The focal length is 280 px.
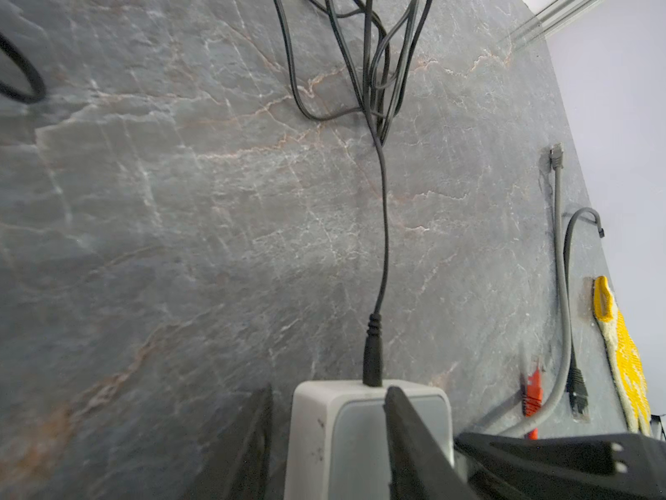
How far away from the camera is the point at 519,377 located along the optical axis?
22.2 centimetres

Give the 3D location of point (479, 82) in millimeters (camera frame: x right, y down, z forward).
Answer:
(142, -153, 279)

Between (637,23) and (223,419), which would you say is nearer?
(223,419)

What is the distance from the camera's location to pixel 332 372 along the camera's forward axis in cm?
11.9

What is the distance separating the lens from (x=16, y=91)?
2.83 inches

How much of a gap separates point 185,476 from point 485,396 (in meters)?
0.181

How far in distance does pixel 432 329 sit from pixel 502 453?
0.196 feet

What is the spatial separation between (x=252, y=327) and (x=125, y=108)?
0.080 metres

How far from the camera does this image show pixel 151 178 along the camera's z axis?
8.9cm

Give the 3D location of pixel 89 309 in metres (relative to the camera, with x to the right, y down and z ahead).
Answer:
(-0.067, 0.015, 0.075)

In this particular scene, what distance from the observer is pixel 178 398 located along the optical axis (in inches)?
3.32

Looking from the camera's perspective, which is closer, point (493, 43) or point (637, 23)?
point (493, 43)

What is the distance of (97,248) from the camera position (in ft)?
0.256

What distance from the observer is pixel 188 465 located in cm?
8.3

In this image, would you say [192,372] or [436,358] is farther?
[436,358]

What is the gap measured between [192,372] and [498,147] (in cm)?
30.9

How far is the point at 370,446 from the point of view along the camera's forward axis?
0.093m
